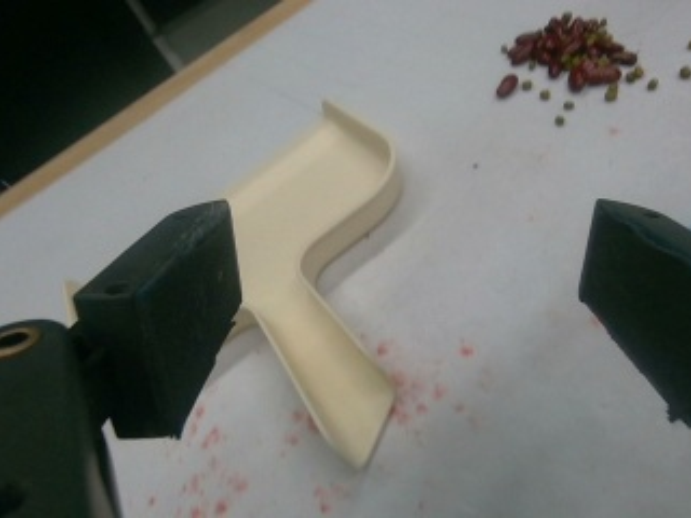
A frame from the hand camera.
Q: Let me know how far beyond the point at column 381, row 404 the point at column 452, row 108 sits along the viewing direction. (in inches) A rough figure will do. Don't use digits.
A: Three inches.
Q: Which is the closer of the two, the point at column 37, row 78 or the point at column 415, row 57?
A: The point at column 415, row 57.
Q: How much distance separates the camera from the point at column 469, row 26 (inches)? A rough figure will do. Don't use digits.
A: Twelve inches.
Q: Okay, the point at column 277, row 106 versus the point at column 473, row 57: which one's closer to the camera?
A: The point at column 473, row 57.
